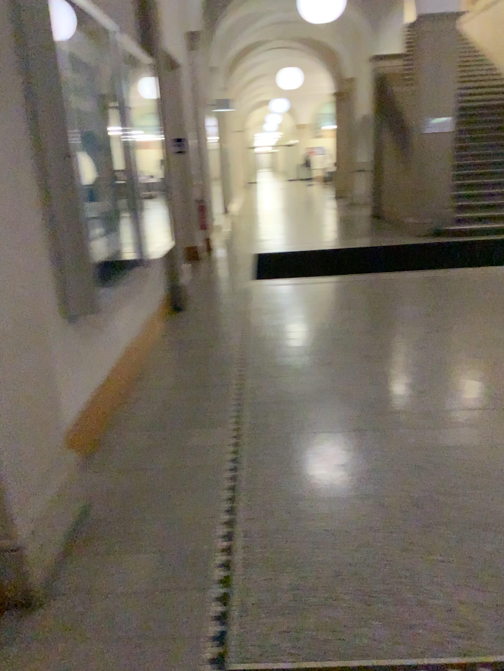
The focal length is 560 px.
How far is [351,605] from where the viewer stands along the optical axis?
1792 millimetres

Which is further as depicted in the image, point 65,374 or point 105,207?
point 105,207

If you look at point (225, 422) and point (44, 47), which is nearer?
point (44, 47)

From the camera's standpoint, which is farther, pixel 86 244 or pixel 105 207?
pixel 105 207

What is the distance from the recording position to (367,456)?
267cm

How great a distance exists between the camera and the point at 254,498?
239 centimetres

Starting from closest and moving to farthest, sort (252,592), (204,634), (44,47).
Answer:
(204,634), (252,592), (44,47)

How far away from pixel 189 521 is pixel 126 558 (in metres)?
0.30

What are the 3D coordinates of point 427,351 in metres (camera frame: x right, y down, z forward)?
(1.26, 0.17, 3.99)

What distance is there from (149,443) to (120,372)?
3.51 feet

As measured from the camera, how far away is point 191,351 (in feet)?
14.0

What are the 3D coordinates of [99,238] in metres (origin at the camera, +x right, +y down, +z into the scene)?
(-0.94, -0.56, 3.47)

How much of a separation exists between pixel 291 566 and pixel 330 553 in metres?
0.16

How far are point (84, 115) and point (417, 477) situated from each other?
2623 mm

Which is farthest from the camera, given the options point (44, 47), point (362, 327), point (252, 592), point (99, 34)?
point (362, 327)

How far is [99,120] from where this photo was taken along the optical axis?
345 centimetres

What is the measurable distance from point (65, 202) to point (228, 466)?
1.50m

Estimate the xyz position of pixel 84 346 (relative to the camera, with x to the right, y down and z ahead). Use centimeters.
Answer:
(-99, 11, 330)

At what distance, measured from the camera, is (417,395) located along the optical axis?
3.31 metres

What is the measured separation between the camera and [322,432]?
2.93 metres

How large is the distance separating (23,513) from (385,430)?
1789 millimetres

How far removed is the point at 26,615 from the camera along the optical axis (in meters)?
1.82

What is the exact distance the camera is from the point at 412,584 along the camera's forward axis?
1.87 metres
